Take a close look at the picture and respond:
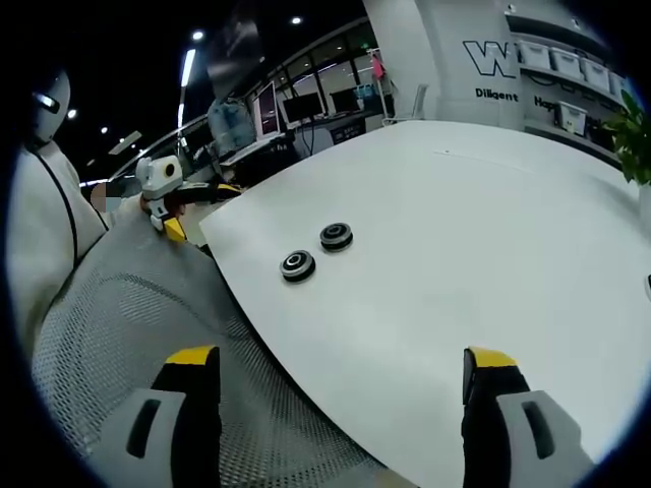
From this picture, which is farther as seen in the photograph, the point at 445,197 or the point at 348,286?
the point at 445,197

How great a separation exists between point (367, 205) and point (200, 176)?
3.866 metres

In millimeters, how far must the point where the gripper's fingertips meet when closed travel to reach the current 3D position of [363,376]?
50

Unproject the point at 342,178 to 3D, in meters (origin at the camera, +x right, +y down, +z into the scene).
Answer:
(0.018, -0.167, 0.485)

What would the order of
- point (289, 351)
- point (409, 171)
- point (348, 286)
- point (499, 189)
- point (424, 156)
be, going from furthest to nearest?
point (424, 156)
point (409, 171)
point (499, 189)
point (348, 286)
point (289, 351)

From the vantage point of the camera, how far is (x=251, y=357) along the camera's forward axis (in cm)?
21.5

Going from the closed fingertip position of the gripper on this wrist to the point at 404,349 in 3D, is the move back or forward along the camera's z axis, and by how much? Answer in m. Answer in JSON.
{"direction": "forward", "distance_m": 0.032}

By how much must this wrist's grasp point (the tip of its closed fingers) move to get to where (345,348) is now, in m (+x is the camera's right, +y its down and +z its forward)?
(0.005, 0.024, 0.049)

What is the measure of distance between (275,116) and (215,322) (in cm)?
81.2

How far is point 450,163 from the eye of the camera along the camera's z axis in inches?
16.63

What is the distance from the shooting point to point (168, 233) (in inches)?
9.69

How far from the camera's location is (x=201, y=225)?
546 millimetres

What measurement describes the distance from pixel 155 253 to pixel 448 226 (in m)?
0.400

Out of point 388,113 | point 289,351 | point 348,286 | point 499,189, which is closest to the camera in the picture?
point 289,351

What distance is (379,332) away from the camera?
0.177 metres

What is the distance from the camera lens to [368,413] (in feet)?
0.407

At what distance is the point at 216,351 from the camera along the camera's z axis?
9.5cm

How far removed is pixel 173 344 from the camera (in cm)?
13.6

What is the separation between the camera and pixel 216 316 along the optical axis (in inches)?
9.72

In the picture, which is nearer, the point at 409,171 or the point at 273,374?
the point at 273,374

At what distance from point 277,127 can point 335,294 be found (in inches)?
31.17

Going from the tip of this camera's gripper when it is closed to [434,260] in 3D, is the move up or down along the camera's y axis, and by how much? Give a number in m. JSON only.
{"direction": "up", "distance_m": 0.050}

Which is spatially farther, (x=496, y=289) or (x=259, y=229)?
(x=259, y=229)

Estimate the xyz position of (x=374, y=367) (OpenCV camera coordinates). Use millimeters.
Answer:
(32, 95, 153)

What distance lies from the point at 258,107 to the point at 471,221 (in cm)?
102.0

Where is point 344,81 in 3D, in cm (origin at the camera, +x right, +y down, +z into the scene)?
(18.1, -314.6, 313.3)

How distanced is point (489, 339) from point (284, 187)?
0.553 meters
